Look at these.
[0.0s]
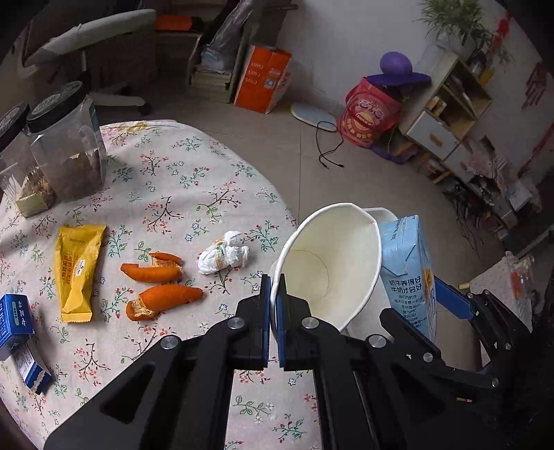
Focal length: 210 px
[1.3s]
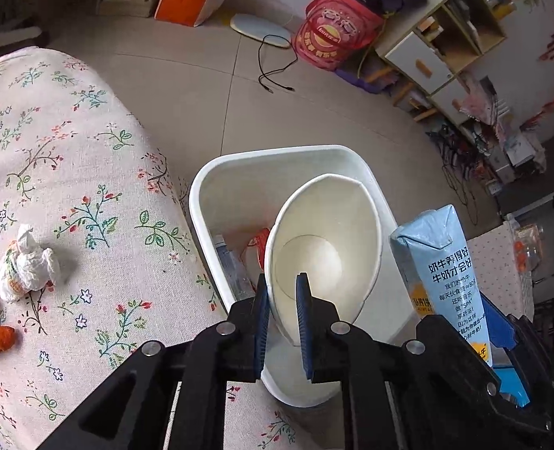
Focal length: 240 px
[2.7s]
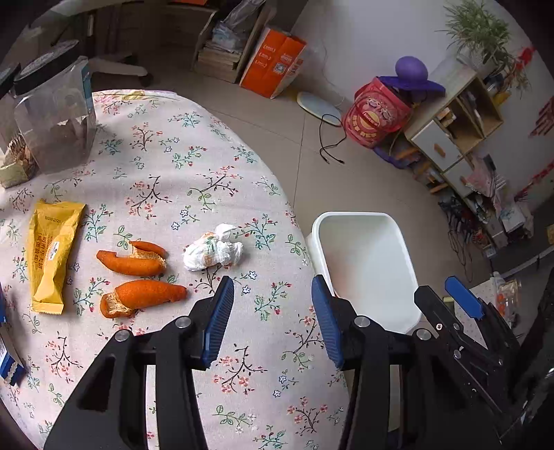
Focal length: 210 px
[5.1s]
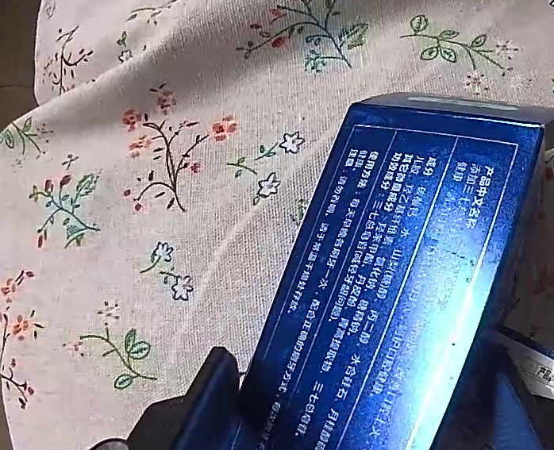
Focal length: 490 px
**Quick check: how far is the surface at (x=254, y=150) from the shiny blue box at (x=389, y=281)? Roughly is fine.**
Approximately 9 cm

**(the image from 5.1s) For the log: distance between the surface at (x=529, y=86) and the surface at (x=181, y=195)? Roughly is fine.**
Approximately 13 cm

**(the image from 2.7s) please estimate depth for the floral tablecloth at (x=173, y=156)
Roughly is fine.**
Approximately 25 cm

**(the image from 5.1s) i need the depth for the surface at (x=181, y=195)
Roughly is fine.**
Approximately 18 cm

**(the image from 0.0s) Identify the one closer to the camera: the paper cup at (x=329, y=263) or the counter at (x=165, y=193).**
The paper cup

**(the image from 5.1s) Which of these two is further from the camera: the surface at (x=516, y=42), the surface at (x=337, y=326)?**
The surface at (x=516, y=42)

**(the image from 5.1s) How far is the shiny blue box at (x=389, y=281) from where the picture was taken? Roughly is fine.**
Approximately 10 cm

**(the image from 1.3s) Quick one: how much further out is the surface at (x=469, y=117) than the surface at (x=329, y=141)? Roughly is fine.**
Approximately 32 cm

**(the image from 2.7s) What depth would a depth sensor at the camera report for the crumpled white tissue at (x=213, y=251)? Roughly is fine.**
Approximately 20 cm

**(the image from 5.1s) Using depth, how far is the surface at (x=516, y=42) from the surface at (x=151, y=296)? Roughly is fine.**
Approximately 17 cm

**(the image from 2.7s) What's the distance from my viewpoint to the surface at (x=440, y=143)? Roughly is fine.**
Approximately 84 cm

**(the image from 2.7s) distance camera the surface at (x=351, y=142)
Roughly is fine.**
Approximately 98 cm

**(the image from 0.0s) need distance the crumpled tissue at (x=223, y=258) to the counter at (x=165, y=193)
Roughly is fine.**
Approximately 13 cm

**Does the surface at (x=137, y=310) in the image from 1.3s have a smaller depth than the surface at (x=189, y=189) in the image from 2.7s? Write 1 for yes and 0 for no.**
1

